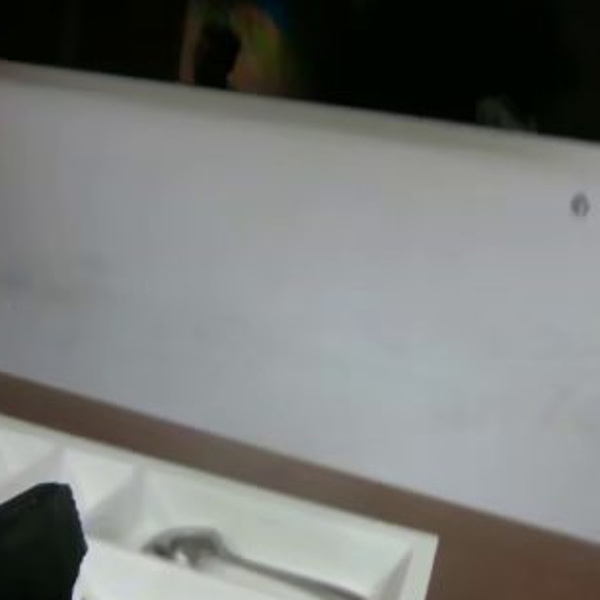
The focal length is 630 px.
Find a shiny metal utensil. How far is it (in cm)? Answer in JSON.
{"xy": [189, 546], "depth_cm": 52.2}
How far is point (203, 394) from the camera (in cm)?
74.4
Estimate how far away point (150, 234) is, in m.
0.733
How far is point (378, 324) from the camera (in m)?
0.676
